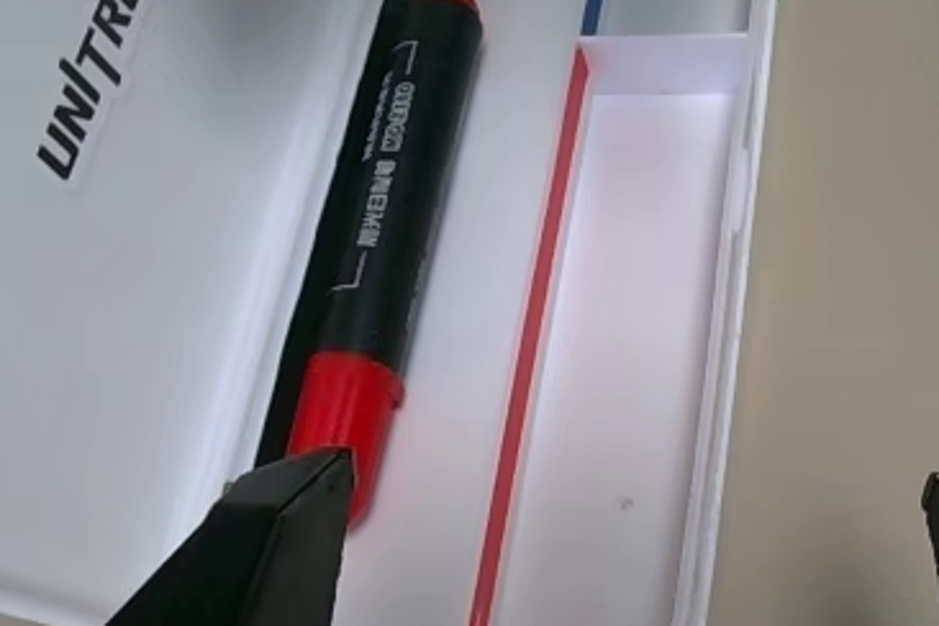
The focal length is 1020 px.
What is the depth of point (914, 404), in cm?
18.2
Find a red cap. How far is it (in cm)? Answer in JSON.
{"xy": [352, 396], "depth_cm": 18.9}
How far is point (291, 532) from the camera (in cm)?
10.0
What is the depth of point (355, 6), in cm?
22.6
